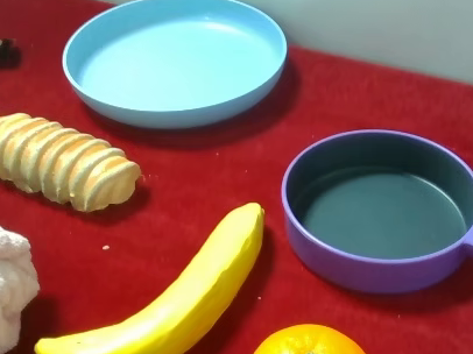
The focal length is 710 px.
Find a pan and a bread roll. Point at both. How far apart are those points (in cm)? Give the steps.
Pan: pixel (385, 207), depth ~ 55.1 cm
Bread roll: pixel (50, 158), depth ~ 54.6 cm
Offset across the image ~ 26.0 cm
Depth offset = 55.1 - 54.6 = 0.5 cm
Distance = sqrt(offset across the image**2 + depth offset**2) = sqrt(26.0**2 + 0.5**2) = 26.0 cm
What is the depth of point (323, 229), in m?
0.534
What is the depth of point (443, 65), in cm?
68.9
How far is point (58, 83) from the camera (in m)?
0.684
